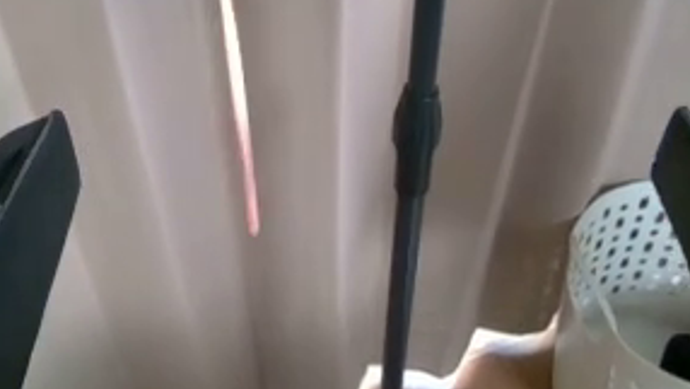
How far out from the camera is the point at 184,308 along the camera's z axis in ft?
2.89

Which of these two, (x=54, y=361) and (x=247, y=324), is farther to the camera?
(x=247, y=324)

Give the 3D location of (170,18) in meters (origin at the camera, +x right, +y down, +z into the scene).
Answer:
(-0.149, -0.150, 0.663)

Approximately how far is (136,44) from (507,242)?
0.73 meters

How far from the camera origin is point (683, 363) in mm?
1357

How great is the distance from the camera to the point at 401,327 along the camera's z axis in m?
0.73

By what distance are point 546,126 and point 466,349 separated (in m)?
0.47

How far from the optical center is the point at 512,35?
830mm

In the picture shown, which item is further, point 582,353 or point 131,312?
point 582,353

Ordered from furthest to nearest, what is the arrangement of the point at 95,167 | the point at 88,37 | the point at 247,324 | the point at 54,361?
the point at 247,324
the point at 54,361
the point at 95,167
the point at 88,37

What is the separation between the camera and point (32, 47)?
63.7cm

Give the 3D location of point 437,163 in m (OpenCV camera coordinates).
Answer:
(0.112, -0.040, 0.973)

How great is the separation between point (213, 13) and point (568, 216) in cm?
66.5

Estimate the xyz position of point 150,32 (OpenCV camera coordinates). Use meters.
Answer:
(-0.162, -0.135, 0.650)

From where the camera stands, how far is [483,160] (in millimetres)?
961

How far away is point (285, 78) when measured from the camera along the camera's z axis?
76.5 centimetres

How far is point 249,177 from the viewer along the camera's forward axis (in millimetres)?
882

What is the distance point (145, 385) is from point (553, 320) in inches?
29.02

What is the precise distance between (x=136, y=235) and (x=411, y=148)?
1.142 ft

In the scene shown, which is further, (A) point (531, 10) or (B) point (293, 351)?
(B) point (293, 351)

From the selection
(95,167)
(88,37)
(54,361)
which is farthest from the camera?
(54,361)

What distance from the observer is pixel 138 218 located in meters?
0.77

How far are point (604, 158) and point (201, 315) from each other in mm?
584
